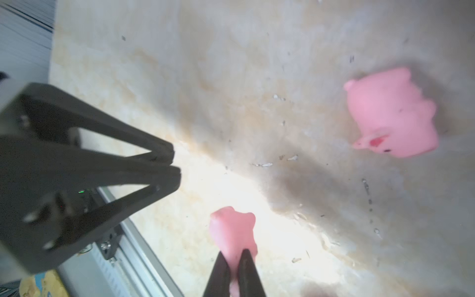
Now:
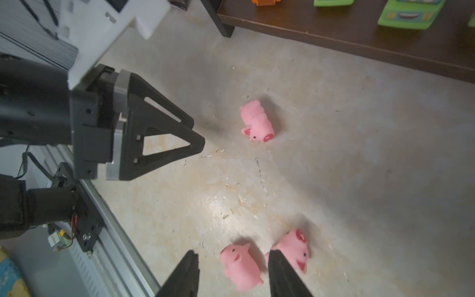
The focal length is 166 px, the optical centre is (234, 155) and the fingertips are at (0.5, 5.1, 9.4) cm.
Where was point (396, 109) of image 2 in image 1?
out of view
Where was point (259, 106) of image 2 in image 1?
[410, 84]
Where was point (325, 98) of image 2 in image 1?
out of view
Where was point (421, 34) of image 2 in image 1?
out of view
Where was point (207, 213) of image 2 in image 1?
[265, 249]
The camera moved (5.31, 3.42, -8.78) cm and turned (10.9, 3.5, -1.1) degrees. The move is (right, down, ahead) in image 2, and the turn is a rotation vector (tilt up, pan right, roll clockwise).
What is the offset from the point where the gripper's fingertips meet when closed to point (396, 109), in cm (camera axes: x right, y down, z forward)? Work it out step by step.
Match in image 1: out of view, so can't triangulate
Depth by eye ≈ 14.7 cm
Right of the camera ≈ 14.4 cm
Down from the camera ≈ -3.8 cm
From the fingertips = (right, down, depth) - fingertips = (14.4, -3.8, 14.7) - (0.5, 5.1, 9.4) = (13.9, -8.9, 5.3) cm
Between the fingers? no
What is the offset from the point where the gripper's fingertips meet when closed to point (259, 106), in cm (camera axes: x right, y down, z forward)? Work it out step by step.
Match in image 1: (410, 84)
Lens distortion: small
With the camera's turn undone = (410, 84) rotated by (-10.9, -3.5, 1.1) degrees = (382, 125)
Shift in x = 382 - 259 = 123 px
Pixels from centre = 382 - 234 = 148 px
Depth = (focal length · move right - pixels from centre · move ahead) / shift = (166 · 5.31 - 148 · (-8.78)) / 123 = (881.46 - (-1299.44)) / 123 = 2180.9 / 123 = 17.7 cm
Right of the camera ≈ 2.7 cm
Down from the camera ≈ -4.8 cm
From the fingertips = (right, down, depth) - fingertips = (2.7, -4.8, 17.7) - (0.5, 5.1, 9.4) = (2.2, -9.9, 8.3) cm
Between the fingers? no
